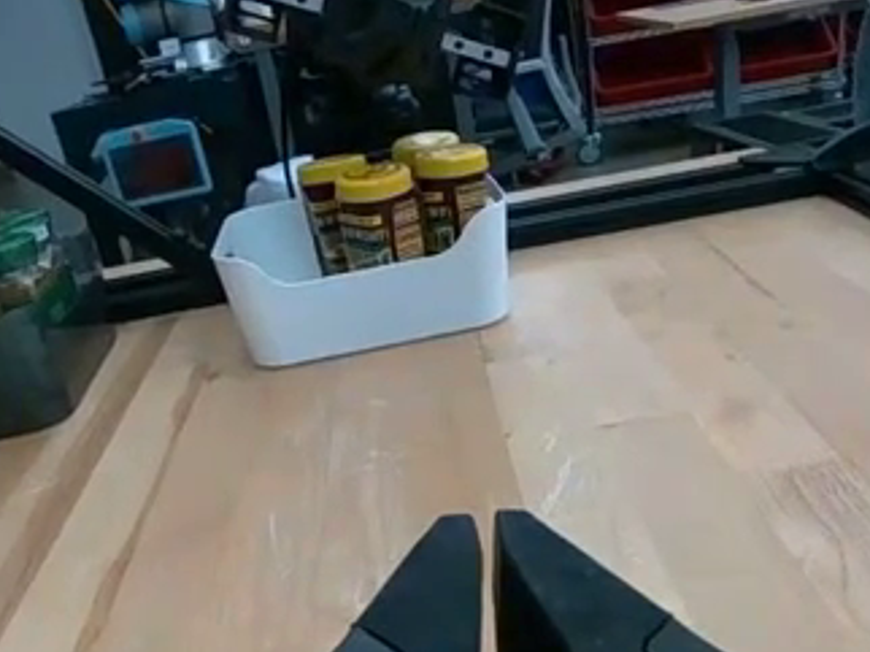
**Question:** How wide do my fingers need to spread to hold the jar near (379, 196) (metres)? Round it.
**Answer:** approximately 0.05 m

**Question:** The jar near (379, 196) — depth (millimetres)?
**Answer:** approximately 546 mm

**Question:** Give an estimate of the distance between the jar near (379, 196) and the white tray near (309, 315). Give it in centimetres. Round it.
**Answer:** approximately 9 cm

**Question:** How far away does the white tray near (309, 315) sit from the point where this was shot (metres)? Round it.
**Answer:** approximately 0.57 m

